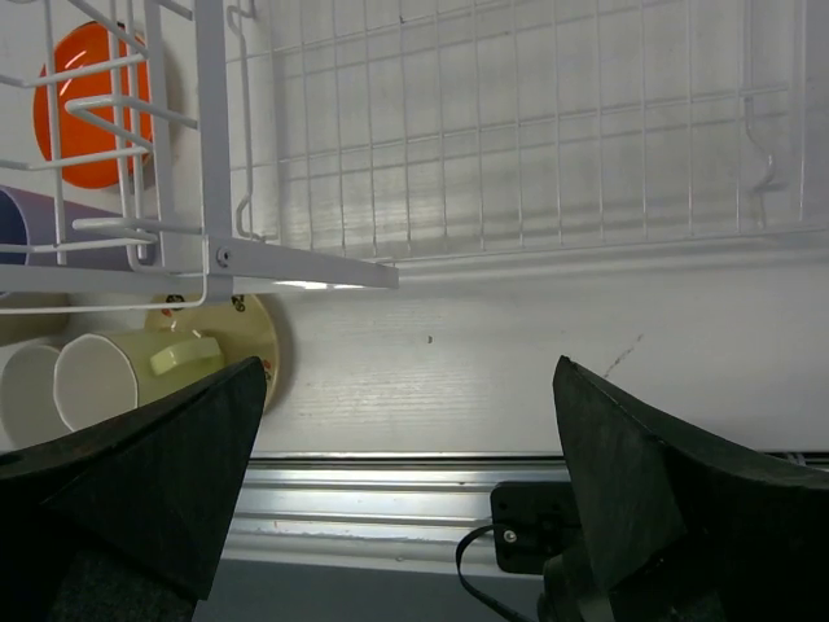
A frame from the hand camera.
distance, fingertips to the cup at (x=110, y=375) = 34 cm
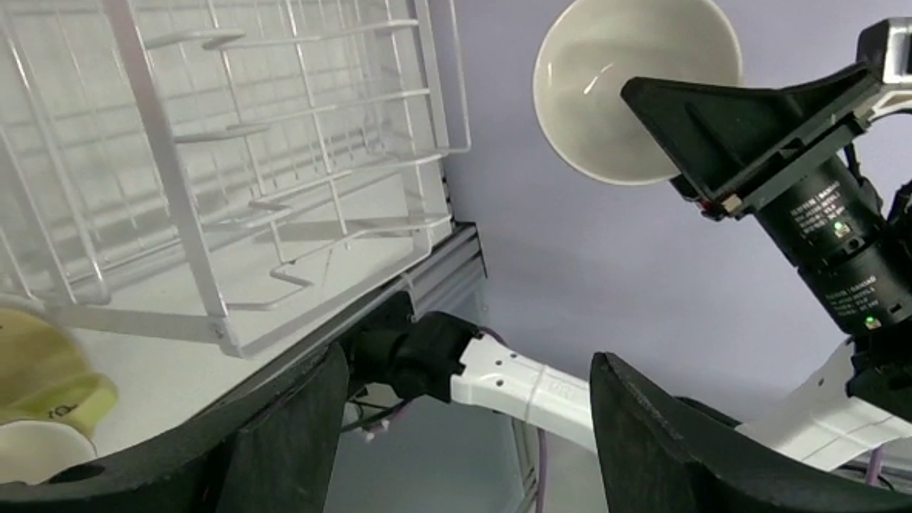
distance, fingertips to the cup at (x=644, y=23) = 28 cm
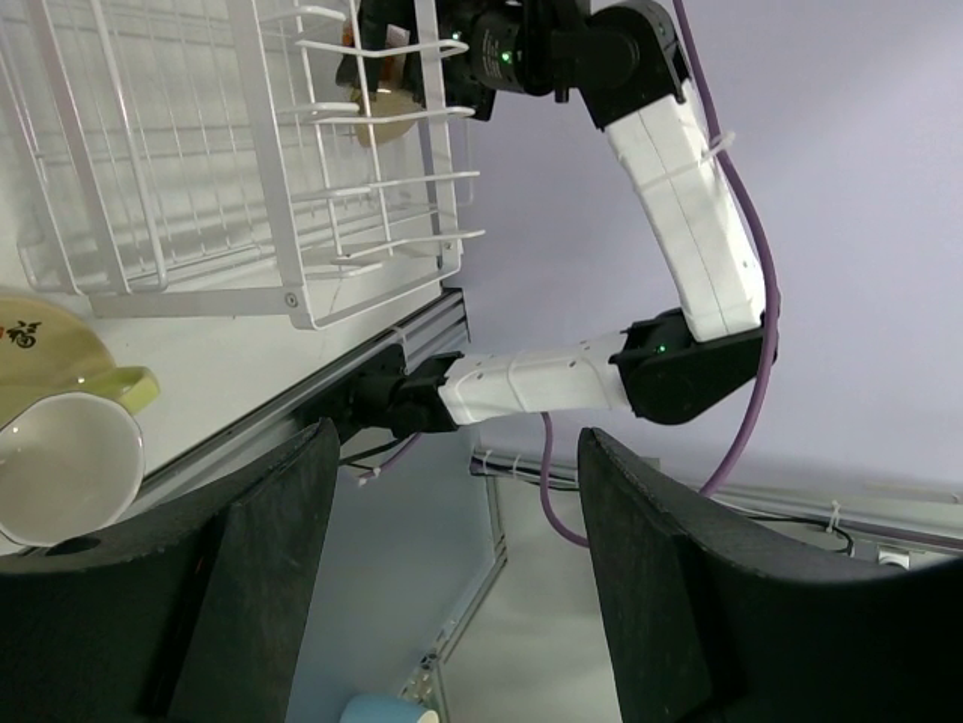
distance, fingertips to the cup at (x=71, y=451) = 33 cm
